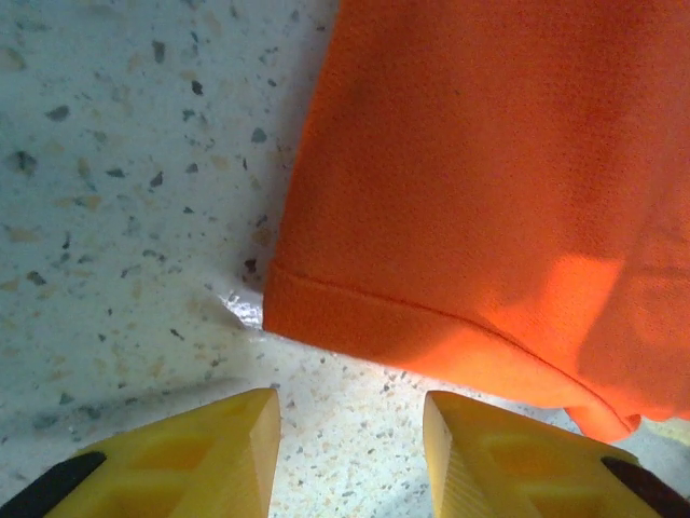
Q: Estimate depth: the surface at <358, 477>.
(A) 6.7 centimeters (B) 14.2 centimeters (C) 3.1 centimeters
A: B
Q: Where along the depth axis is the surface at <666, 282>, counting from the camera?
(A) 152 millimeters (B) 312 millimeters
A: A
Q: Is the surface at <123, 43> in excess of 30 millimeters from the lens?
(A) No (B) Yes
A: B
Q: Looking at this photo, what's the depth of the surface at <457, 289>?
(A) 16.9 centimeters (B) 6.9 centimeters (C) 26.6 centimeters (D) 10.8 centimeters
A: D
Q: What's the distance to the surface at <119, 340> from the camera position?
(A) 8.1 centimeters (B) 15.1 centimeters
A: A
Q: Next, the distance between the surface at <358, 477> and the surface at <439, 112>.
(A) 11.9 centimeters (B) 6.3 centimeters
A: A
